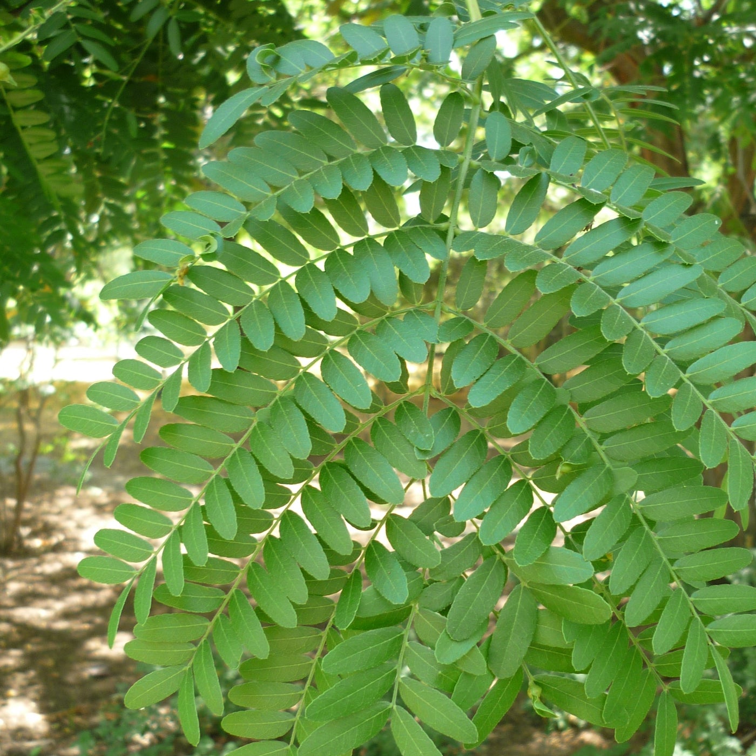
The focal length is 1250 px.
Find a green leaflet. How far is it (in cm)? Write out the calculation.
Location: (513, 633)
Edge pixels: (499, 677), (525, 587)
Span in the image = √((525 - 499)² + (677 - 587)²) = 94 px
Actual span ≈ 2.8 cm
Distance from the camera = focal length · actual span / span in the image = 1250 · 2.8 / 94 = 37.2 cm
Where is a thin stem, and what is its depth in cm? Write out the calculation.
Location: (454, 224)
Edge pixels: (423, 411), (475, 0)
Span in the image = √((475 - 423)² + (411 - 0)²) = 414 px
Actual span ≈ 12.8 cm
Distance from the camera = focal length · actual span / span in the image = 1250 · 12.8 / 414 = 38.6 cm
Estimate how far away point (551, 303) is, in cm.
38.5
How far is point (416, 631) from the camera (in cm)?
37.0
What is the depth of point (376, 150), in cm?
39.0
